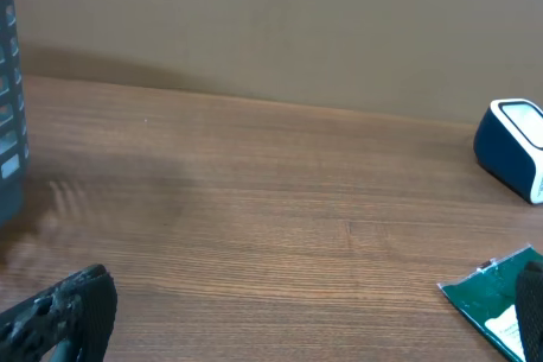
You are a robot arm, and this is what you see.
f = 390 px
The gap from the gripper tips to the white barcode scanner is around 43.7 cm.
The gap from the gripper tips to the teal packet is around 28.9 cm.
